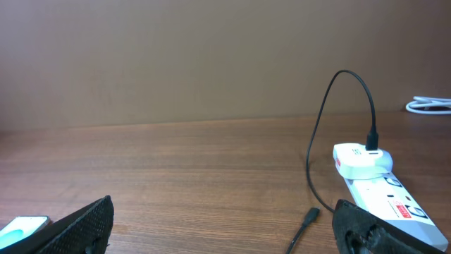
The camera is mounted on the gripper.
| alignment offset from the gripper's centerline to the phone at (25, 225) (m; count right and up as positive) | (-0.315, -0.221) |
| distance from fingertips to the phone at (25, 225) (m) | 0.428 |
